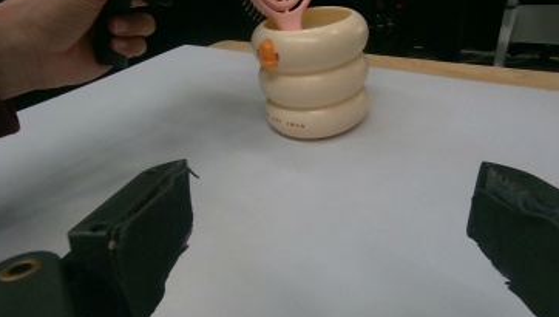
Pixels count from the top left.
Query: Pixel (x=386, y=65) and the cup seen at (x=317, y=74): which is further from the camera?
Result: Pixel (x=386, y=65).
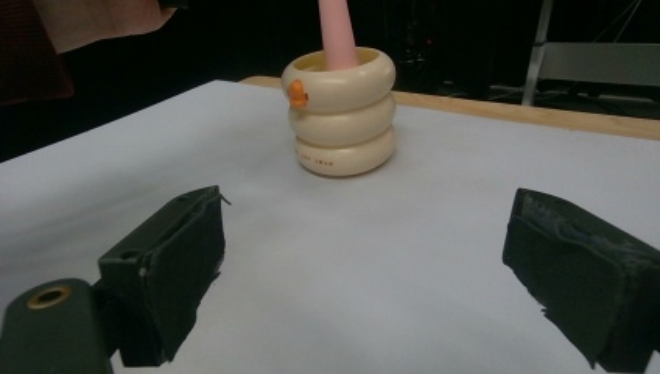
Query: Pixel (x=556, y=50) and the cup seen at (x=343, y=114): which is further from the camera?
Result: Pixel (x=556, y=50).
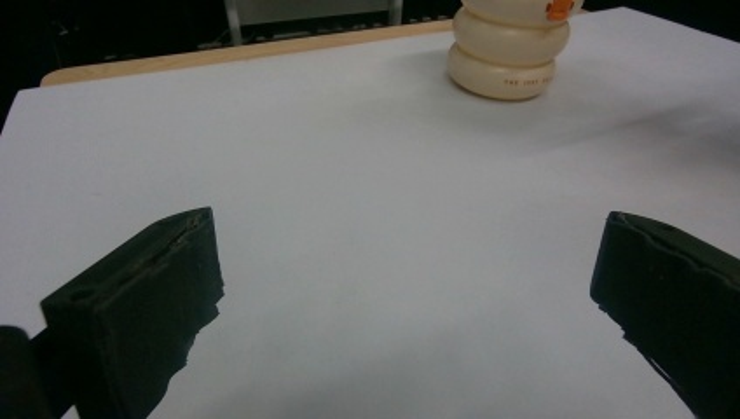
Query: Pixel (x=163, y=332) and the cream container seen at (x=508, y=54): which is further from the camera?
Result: The cream container seen at (x=508, y=54).
